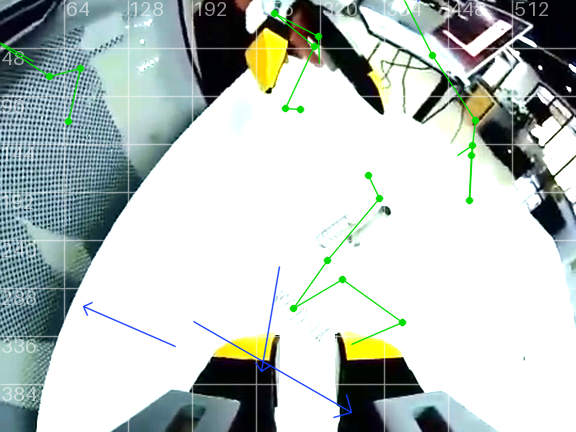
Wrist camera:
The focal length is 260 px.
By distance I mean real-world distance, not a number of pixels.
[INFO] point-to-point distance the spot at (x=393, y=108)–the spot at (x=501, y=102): 5244 mm
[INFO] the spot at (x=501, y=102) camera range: 3421 mm
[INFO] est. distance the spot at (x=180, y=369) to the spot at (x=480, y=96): 5606 mm
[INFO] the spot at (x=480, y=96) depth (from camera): 3578 mm
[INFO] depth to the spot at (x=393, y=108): 507 mm
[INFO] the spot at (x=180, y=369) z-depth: 141 mm
